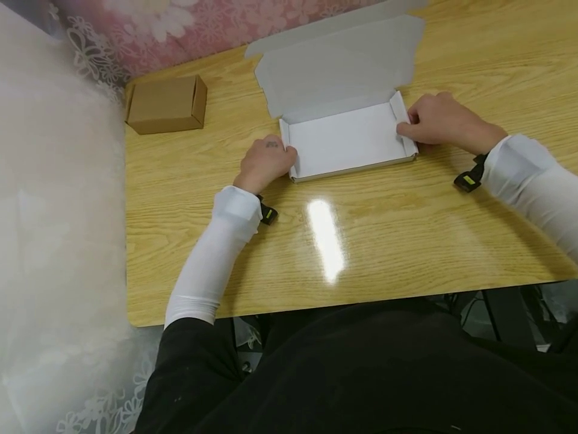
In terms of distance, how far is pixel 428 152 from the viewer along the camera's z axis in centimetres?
48.1

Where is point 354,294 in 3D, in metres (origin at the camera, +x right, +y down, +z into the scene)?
(0.101, 0.132, 0.456)

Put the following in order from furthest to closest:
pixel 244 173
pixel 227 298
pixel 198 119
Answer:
pixel 198 119
pixel 227 298
pixel 244 173

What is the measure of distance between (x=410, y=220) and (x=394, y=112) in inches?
8.17

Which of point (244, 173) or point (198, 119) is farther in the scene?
point (198, 119)

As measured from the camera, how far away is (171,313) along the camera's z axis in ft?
1.247

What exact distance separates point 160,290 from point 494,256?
1.781 feet

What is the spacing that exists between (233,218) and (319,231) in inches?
6.23

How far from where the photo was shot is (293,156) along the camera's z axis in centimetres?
48.2

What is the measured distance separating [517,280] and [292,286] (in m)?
0.319

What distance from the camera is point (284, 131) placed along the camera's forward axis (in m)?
0.522

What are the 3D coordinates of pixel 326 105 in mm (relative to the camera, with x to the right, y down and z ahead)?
(65, -218, 518)

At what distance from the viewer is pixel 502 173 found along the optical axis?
36.3 cm

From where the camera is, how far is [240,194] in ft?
1.323

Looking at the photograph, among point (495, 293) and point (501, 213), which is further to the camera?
point (495, 293)

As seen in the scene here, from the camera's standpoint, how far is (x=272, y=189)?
0.521m

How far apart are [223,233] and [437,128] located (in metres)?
0.332

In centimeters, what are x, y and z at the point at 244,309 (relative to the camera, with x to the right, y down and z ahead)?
(-7.5, 17.2, 48.1)

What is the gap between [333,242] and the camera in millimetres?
479

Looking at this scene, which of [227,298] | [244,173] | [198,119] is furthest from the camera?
[198,119]

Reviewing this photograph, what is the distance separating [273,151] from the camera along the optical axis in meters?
0.450

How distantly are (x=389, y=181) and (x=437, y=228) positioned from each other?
0.109 m
